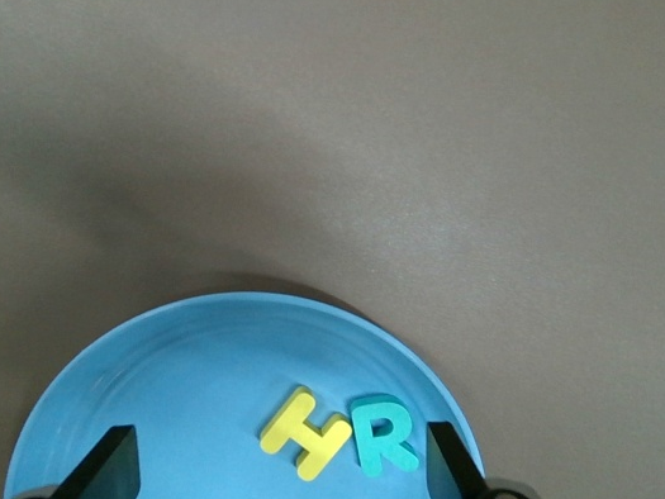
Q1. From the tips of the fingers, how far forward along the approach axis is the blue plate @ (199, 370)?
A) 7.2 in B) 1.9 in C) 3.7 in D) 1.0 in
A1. B

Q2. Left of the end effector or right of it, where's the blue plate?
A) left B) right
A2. A

